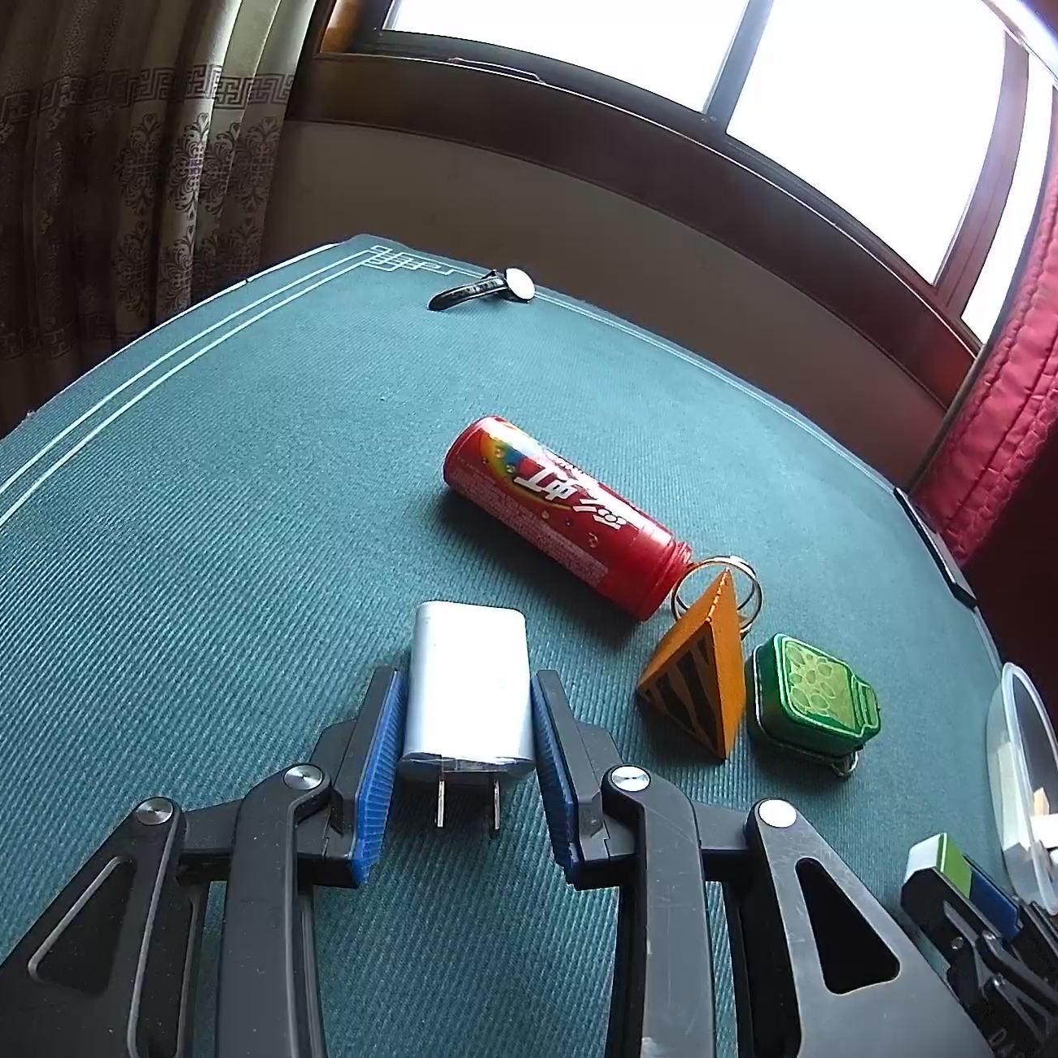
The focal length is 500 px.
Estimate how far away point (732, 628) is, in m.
0.14
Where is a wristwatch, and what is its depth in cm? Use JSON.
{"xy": [485, 287], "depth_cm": 33.7}
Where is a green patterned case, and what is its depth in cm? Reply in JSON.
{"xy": [811, 692], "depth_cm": 14.3}
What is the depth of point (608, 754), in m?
0.09
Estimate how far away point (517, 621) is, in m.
0.13
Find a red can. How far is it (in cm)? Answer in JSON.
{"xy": [560, 512], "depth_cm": 16.2}
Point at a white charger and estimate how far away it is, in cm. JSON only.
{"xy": [469, 692], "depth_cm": 11.0}
